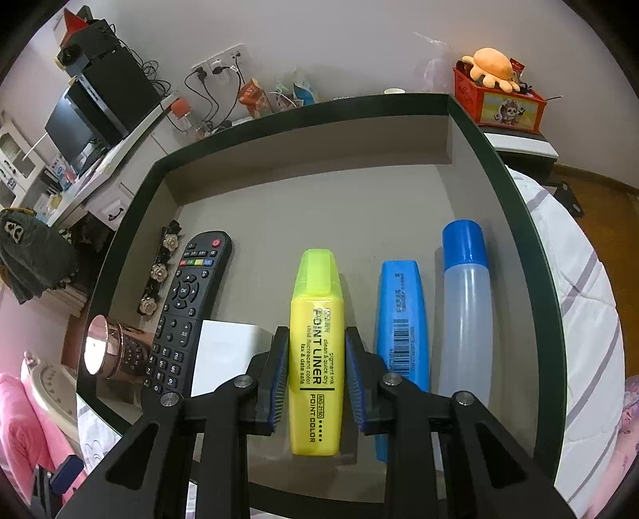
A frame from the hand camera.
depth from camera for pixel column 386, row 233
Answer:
15.1 cm
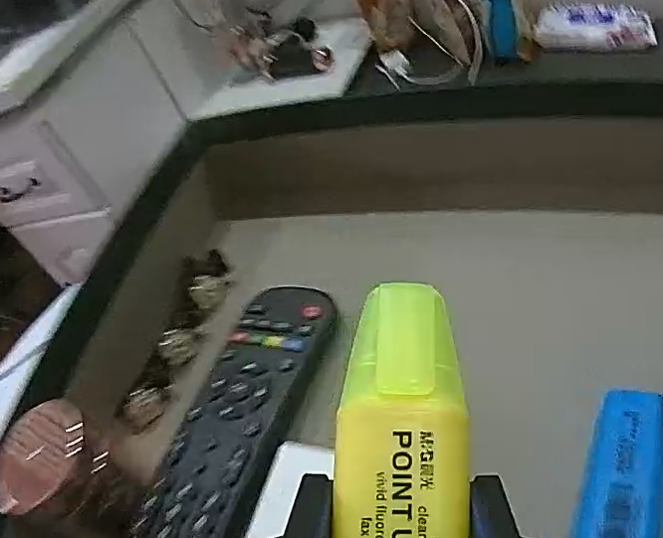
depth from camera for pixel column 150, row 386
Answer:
25.6 cm
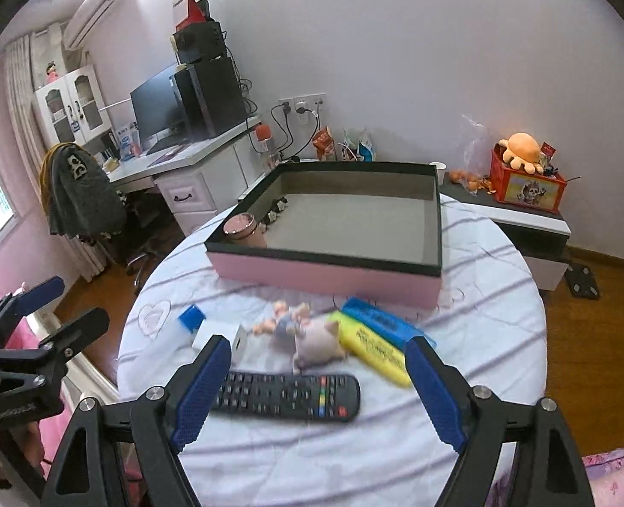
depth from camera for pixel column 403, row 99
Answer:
95.8 cm
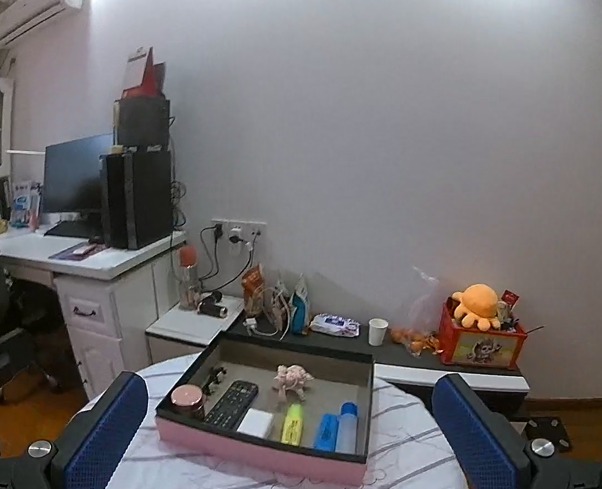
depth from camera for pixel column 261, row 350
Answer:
58.3 cm
